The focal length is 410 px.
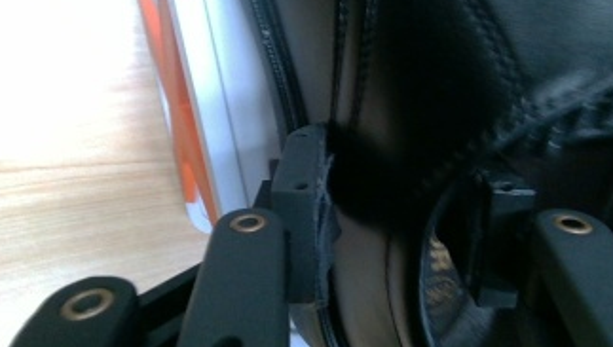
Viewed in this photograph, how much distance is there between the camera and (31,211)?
281mm

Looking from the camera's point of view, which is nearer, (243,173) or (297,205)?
(297,205)

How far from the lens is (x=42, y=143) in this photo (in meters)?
0.276

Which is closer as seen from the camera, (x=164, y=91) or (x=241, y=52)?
(x=241, y=52)

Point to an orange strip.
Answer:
(167,69)

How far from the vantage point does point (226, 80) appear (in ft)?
0.487

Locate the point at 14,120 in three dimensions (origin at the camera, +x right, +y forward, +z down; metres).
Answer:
(-0.180, 0.268, -0.033)

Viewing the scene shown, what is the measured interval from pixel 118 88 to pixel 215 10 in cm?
17.5

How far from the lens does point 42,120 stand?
0.897 feet

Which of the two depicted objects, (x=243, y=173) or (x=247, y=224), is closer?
(x=247, y=224)

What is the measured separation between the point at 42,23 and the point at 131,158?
9.8cm

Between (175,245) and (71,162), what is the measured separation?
9.1 cm

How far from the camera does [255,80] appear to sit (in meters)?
0.148

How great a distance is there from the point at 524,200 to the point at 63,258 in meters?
0.301

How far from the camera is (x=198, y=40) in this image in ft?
0.474

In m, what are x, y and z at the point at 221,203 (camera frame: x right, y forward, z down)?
(-0.029, 0.144, 0.010)

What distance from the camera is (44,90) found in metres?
0.271

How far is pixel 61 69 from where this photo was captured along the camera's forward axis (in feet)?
0.891
